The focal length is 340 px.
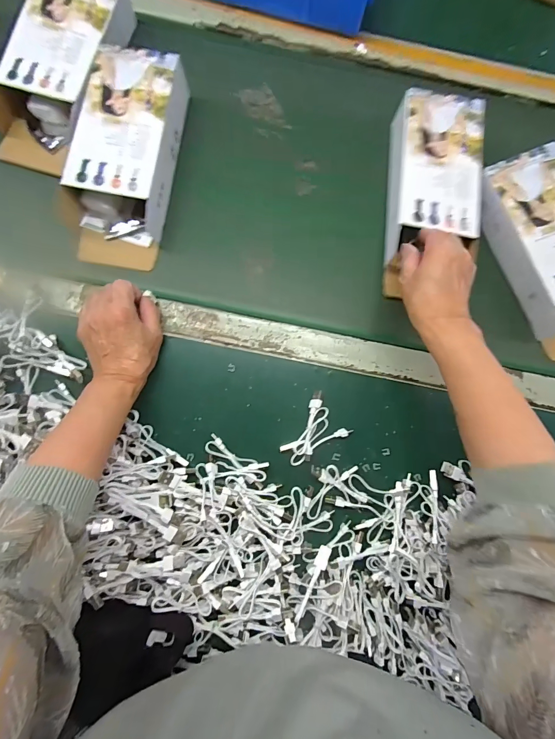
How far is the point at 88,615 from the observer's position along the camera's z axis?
1.043 feet

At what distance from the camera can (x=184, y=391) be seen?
1.310ft

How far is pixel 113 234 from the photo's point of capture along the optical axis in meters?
0.43

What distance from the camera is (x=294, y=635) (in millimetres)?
354

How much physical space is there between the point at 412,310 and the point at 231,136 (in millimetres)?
338

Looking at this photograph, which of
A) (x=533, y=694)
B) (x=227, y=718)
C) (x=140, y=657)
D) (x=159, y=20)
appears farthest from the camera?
(x=159, y=20)

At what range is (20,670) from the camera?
0.18m

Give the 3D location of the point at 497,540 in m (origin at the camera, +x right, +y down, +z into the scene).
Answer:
(0.175, 0.136, 0.271)

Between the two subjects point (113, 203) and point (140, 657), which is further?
point (113, 203)

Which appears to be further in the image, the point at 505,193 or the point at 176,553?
the point at 505,193

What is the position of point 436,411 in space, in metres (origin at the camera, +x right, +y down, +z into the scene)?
(0.191, 0.050, 0.407)

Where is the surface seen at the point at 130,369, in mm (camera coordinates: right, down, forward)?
(-156, 0, 361)

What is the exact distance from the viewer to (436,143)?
1.358 feet

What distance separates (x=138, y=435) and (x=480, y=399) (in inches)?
13.59

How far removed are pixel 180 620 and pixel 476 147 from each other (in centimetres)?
63.7

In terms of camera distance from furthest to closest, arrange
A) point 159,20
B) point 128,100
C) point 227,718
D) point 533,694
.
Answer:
point 159,20 → point 128,100 → point 227,718 → point 533,694

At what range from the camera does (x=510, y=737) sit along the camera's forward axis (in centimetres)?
20.9

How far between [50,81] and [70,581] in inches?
20.48

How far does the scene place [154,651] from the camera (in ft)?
1.11

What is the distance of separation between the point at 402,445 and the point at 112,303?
0.36 metres

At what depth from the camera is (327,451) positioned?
40.2cm

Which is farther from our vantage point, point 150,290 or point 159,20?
point 159,20

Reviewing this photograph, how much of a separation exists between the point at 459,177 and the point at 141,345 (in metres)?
0.42
